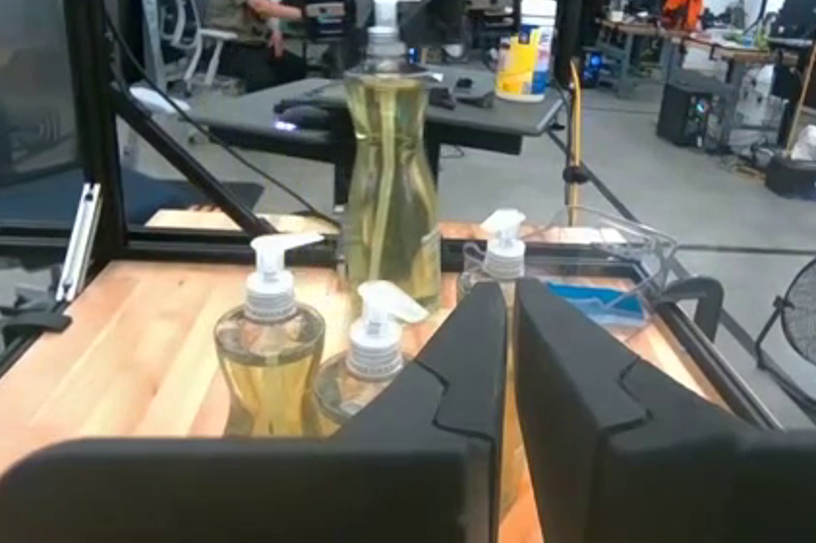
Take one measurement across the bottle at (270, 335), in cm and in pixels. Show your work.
Actual size ≈ 6.0 cm
Opposite edges: (215, 335), (323, 335)
Size in the image = 323 - 215 = 108 px
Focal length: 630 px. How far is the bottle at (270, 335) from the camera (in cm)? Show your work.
Distance = focal length · actual size / size in the image = 630 · 6.0 / 108 = 35.0 cm
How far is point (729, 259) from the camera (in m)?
3.14
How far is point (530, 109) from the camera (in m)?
1.27
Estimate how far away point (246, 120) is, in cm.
131.7
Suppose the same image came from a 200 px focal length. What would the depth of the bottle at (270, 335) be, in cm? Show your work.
Distance = focal length · actual size / size in the image = 200 · 6.0 / 108 = 11.1 cm
